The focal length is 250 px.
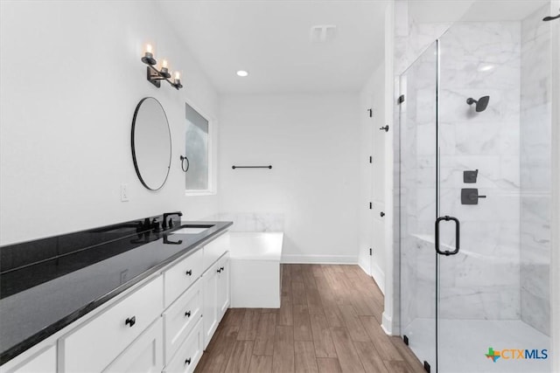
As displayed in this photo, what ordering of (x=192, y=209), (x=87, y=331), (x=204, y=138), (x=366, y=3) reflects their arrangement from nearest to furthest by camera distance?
(x=87, y=331), (x=366, y=3), (x=192, y=209), (x=204, y=138)

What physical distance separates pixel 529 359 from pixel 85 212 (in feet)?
7.86

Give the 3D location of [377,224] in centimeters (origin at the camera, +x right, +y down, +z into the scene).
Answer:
(121, 47, 314)

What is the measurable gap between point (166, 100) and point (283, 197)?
2.26m

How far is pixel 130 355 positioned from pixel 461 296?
1938 millimetres

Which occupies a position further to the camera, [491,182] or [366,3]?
[366,3]

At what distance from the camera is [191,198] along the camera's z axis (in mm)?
2852

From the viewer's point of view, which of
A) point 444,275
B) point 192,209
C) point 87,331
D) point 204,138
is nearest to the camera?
point 87,331

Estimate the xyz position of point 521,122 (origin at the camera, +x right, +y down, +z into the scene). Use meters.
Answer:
(1.28, -0.34, 1.35)

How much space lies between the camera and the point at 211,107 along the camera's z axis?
11.9 ft

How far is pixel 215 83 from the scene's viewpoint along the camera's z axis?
3.62 meters

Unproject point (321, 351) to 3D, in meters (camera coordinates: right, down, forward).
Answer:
(0.30, 1.21, 1.86)

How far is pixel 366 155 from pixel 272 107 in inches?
64.0

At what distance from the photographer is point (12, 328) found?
580mm

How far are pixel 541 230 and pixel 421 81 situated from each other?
1222 mm

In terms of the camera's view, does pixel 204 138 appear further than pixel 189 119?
Yes

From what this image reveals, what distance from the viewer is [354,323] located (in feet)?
7.36

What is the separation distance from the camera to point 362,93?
12.5 feet

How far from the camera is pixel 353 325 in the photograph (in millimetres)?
2215

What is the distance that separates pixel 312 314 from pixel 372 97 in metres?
2.74

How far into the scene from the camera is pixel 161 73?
196 centimetres

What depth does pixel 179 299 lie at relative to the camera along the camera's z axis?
4.52ft

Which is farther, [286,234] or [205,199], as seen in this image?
[286,234]
